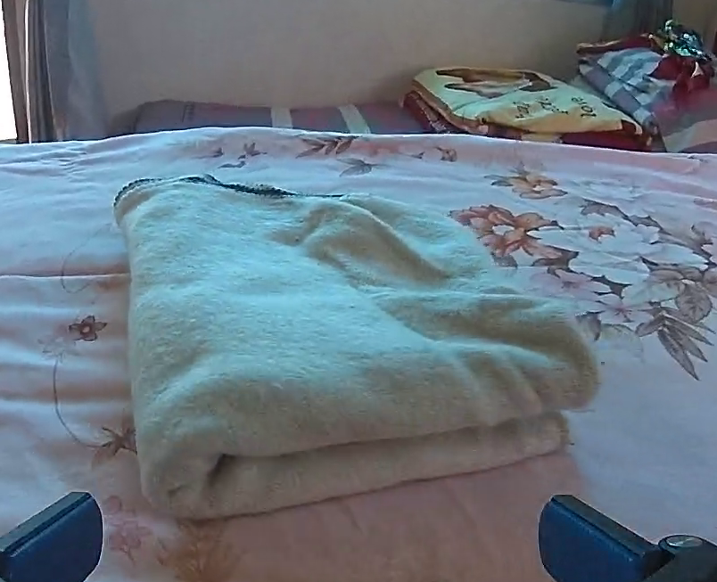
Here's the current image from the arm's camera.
Taking depth into account, point (x=424, y=156) and point (x=641, y=109) are 1.278 m apart.
Taking depth into account, point (x=271, y=342) and point (x=701, y=439) are 0.225 m apart.
The segment joining point (x=223, y=110) and point (x=331, y=262) has a length of 1.750 m.
Comparing how far point (x=331, y=262) and point (x=358, y=35) are from the camera, the farther is point (x=358, y=35).
